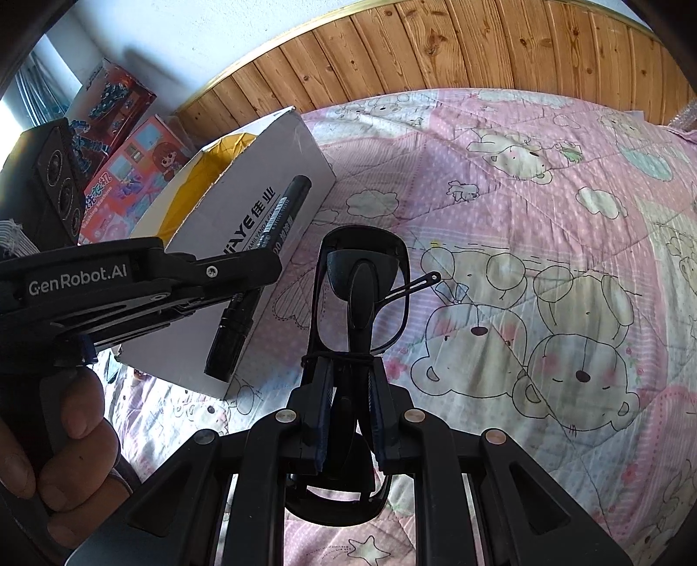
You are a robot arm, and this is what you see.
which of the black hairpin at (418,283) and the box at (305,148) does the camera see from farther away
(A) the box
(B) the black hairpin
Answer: (A) the box
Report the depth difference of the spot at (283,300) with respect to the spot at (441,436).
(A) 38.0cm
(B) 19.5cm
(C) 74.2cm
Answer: (B) 19.5cm
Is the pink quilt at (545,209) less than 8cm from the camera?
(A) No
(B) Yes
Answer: (A) No
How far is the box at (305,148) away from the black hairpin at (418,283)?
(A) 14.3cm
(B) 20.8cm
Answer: (B) 20.8cm
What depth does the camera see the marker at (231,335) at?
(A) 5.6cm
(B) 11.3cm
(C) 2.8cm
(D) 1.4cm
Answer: (B) 11.3cm
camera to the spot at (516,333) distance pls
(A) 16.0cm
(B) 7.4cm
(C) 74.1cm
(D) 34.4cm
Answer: (A) 16.0cm
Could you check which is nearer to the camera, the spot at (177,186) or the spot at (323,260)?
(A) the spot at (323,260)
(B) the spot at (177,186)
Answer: (A) the spot at (323,260)
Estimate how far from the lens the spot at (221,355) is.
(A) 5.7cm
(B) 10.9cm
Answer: (B) 10.9cm
